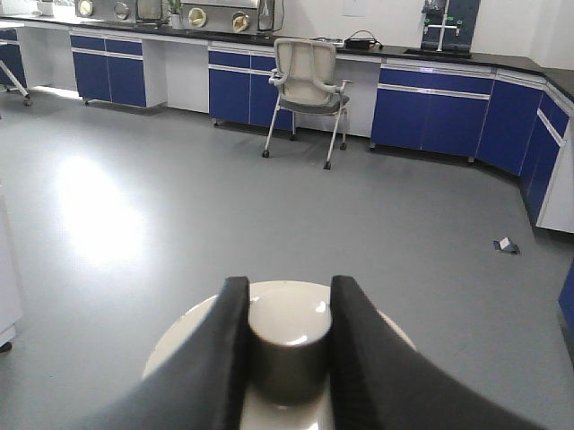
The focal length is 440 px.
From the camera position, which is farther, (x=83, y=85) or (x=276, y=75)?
(x=83, y=85)

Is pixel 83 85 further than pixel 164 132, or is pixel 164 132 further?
pixel 83 85

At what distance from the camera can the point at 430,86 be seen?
10.736ft

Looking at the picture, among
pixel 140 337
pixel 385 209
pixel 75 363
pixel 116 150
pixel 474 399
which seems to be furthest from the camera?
pixel 116 150

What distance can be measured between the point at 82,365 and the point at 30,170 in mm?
1963

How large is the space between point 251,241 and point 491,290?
3.592ft

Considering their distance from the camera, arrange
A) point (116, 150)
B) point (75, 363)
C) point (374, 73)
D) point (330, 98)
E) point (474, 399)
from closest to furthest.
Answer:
point (474, 399) < point (75, 363) < point (330, 98) < point (116, 150) < point (374, 73)

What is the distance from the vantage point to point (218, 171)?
305.8 centimetres

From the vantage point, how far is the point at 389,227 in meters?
2.385

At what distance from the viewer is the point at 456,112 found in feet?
10.781

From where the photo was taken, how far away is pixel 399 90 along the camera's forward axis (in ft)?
11.024

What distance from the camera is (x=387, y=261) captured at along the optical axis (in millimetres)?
2080

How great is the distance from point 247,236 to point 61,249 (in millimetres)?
858

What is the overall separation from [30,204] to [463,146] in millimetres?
2918

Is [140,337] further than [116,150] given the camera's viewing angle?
No

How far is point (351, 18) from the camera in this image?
396.2cm

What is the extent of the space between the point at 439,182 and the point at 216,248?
1715 millimetres

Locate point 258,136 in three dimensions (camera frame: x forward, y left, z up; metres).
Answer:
(3.909, 0.236, 0.566)

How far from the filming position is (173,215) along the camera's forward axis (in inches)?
95.06

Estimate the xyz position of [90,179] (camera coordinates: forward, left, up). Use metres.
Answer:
(2.829, 1.236, 0.133)

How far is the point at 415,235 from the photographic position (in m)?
2.324

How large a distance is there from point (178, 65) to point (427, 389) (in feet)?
14.908

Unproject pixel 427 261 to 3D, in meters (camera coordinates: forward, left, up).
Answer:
(2.096, -0.667, -0.286)
